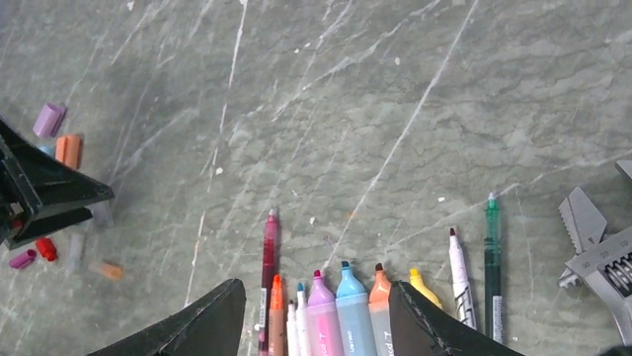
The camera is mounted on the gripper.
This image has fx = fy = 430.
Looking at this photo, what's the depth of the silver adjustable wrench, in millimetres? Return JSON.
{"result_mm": 214}
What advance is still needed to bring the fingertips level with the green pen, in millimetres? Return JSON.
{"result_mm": 51}
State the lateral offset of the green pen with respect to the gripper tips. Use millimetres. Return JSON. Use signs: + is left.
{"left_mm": -99}
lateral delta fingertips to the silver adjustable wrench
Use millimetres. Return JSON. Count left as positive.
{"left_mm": -155}
